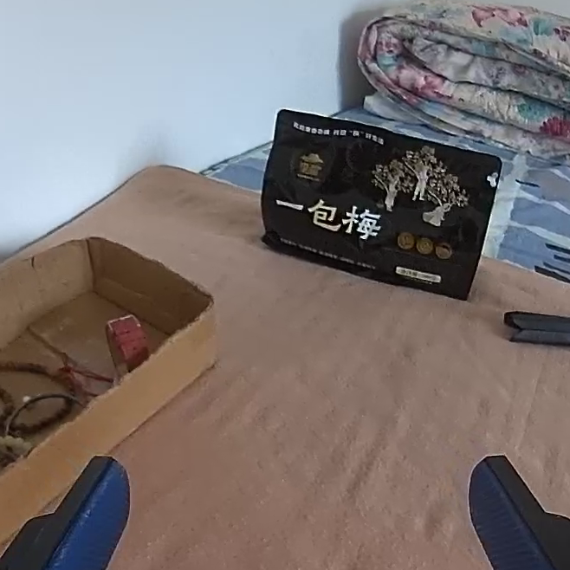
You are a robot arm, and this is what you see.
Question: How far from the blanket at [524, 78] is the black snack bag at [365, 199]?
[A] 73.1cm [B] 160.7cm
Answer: A

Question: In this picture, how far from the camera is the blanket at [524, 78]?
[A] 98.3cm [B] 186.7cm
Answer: A

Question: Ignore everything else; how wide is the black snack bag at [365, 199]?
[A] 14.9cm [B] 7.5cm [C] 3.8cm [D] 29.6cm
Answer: A

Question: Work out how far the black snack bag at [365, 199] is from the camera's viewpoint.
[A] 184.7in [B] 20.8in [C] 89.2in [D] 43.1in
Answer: B

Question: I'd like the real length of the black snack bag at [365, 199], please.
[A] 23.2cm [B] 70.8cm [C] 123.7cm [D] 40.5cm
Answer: A

